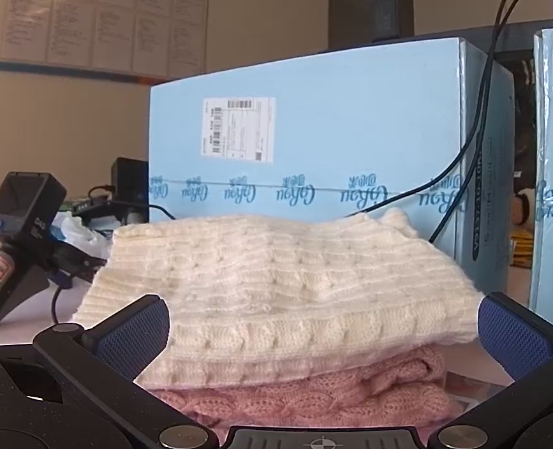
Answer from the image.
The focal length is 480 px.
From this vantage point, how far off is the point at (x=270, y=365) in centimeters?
23.6 centimeters
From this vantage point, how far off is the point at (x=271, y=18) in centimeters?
279.2 centimeters
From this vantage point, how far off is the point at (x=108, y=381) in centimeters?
8.1 centimeters
